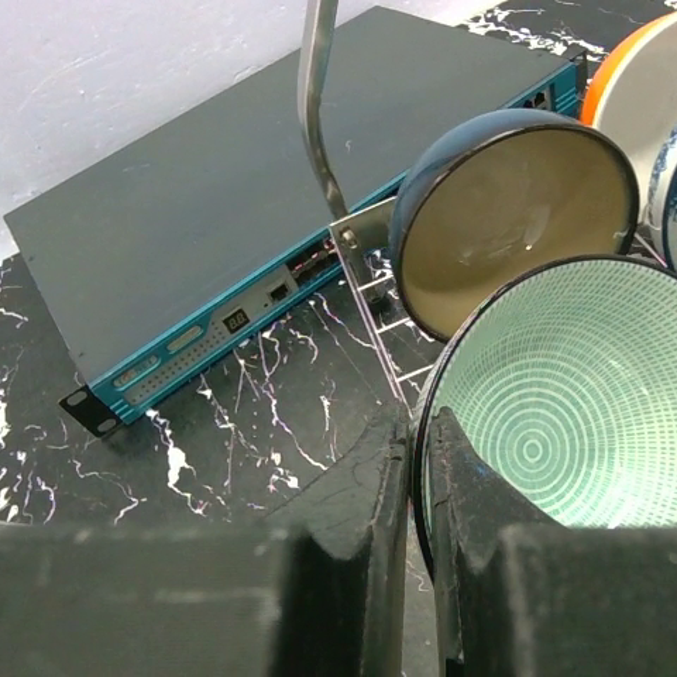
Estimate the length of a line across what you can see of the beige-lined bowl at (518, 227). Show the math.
True span ≈ 11.2 cm
Edges: (391, 263), (621, 149)
Apparent span = √((621 − 391)² + (263 − 149)²) = 257 px
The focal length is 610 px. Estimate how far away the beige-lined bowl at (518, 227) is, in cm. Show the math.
Distance = focal length × true span ÷ apparent span = 610 × 11.2 ÷ 257 = 26.6 cm
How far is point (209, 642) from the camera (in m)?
0.030
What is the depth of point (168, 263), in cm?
44.6
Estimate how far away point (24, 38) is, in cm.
52.7
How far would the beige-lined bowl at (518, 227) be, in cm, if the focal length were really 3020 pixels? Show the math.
Distance = focal length × true span ÷ apparent span = 3020 × 11.2 ÷ 257 = 131.6 cm
